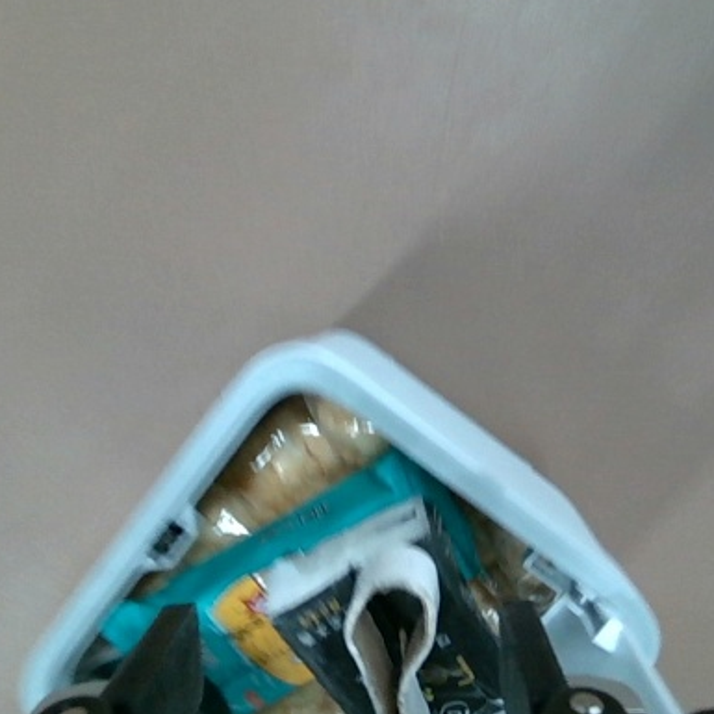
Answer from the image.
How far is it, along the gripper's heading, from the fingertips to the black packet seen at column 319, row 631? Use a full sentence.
Only counting the approach direction, the black packet seen at column 319, row 631 is forward of the fingertip plane by 3 centimetres.
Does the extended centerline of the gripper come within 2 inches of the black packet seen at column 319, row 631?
yes
